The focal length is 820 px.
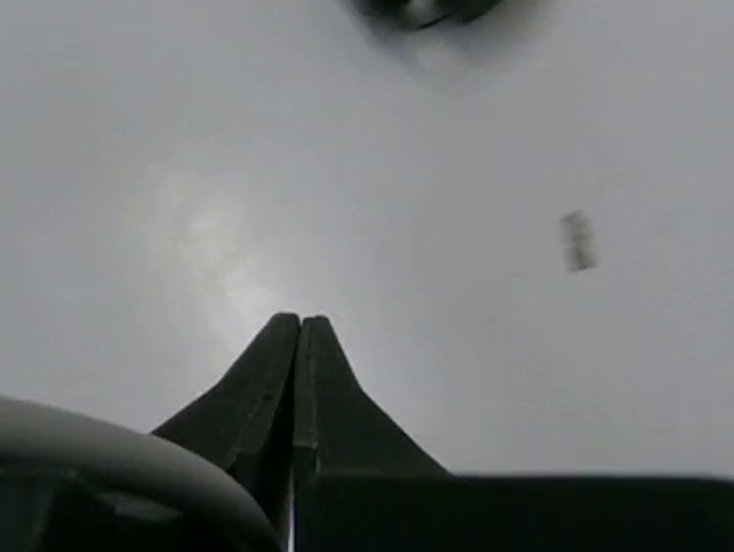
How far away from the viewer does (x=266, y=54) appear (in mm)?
443

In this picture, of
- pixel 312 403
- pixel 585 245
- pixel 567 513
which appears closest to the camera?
pixel 567 513

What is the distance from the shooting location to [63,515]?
0.108 feet

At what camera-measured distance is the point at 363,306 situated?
0.397 meters

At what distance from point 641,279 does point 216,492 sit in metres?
0.362

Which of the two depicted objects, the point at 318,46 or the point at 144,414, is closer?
the point at 144,414

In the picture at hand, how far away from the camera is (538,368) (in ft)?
1.274

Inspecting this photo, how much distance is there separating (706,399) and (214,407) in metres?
0.338

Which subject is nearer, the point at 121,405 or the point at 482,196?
the point at 121,405

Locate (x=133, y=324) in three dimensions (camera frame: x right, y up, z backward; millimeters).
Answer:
(-114, -24, -393)

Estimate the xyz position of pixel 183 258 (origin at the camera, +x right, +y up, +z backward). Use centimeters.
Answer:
(-9.2, 0.9, -40.4)

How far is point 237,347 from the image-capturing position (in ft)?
1.280

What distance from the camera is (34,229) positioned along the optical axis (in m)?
0.409

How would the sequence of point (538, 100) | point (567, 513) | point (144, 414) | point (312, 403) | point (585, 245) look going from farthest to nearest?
point (538, 100) > point (585, 245) > point (144, 414) > point (312, 403) > point (567, 513)

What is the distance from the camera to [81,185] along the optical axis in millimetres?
417

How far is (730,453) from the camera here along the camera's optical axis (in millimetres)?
377

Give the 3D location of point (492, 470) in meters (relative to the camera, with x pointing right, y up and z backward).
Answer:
(0.056, -0.087, -0.373)

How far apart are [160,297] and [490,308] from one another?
16.1 cm

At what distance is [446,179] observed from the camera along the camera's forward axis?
41.9 centimetres

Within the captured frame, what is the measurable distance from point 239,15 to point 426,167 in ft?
0.460

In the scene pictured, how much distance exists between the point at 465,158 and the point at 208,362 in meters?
0.166

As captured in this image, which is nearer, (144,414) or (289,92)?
(144,414)

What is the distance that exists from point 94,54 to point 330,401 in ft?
1.306
